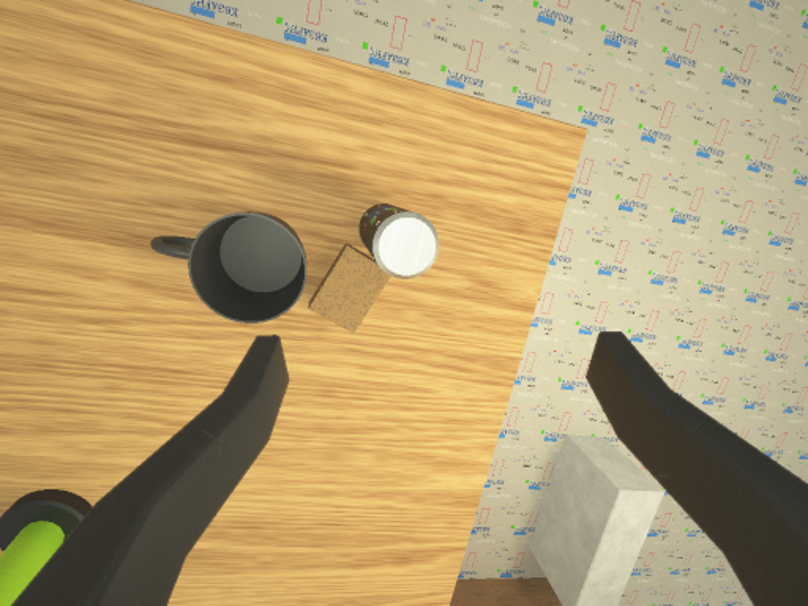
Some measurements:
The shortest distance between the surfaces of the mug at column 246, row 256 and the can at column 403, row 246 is 55 mm.
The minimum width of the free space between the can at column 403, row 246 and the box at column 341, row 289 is 7 mm.
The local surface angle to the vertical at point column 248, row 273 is 90°.
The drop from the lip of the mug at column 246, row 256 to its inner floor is 78 mm.
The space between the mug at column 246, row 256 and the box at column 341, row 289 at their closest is 23 mm.
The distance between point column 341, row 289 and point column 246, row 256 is 101 mm.
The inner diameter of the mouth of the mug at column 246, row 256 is 92 mm.
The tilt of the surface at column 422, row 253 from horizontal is 0°.
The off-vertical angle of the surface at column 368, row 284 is 90°.
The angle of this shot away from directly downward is 20°.
